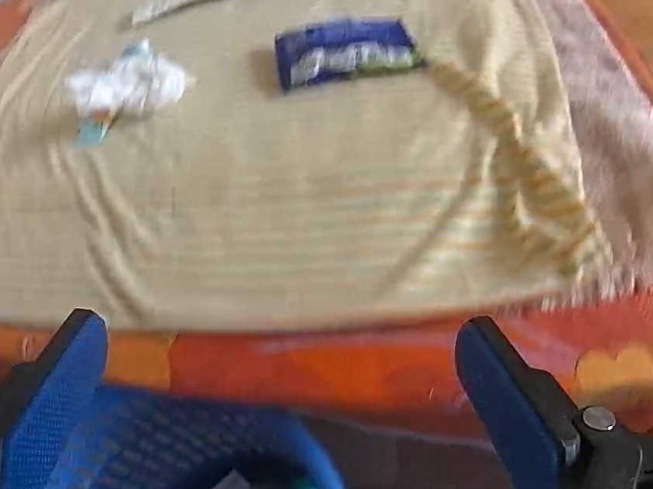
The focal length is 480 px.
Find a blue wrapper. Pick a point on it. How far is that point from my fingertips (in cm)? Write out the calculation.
Where the fingertips would meet: pixel (278, 310), depth ≈ 12.9 cm
Blue wrapper: pixel (335, 49), depth ≈ 28.2 cm
Ahead = object depth − fingertip depth = 28.2 − 12.9 = 15.3 cm
Right of the fingertips ≈ 3.6 cm
Down from the fingertips ≈ -11.5 cm
Total distance = √(ahead² + right² + down²) = √(15.3² + 3.6² + (-11.5)²) = 19.5 cm
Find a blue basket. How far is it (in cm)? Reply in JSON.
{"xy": [141, 456], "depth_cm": 31.3}
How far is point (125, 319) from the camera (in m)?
0.218
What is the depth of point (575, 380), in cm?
15.2
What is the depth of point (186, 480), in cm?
35.2
